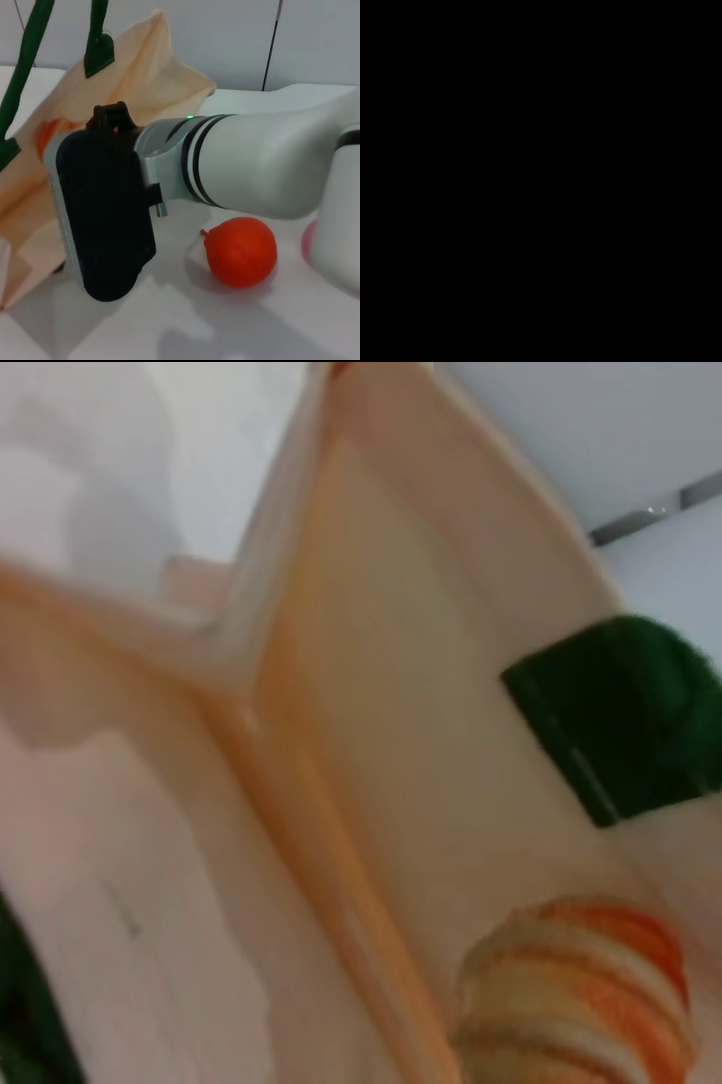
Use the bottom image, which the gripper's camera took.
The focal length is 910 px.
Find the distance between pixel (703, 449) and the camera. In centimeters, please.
65.6 centimeters
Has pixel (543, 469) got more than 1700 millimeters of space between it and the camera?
no
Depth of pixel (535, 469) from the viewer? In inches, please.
27.6 inches
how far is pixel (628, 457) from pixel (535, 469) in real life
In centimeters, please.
6.8 centimeters
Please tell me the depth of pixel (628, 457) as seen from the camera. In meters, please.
0.677 meters
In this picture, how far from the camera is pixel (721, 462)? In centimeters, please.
66.1 centimeters
